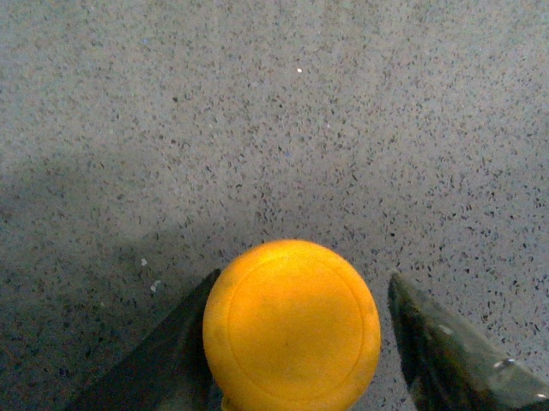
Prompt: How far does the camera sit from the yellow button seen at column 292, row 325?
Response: around 73 mm

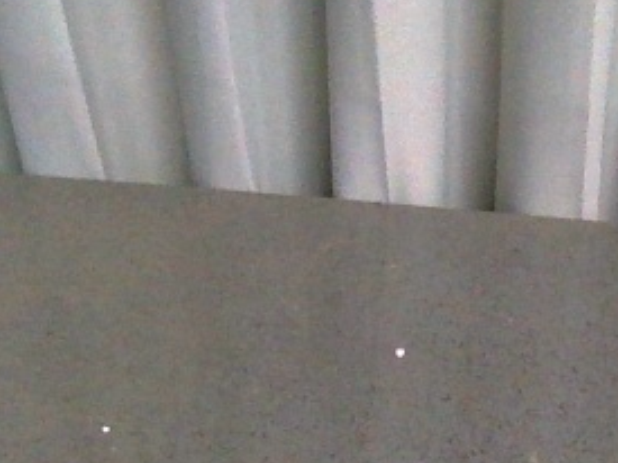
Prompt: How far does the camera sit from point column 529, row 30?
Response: around 601 mm

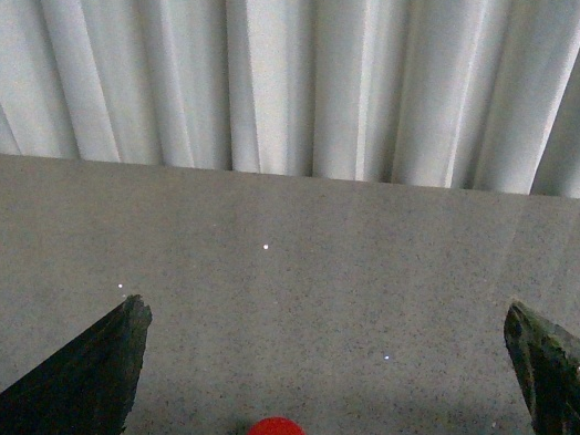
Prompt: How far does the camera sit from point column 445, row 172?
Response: around 660 mm

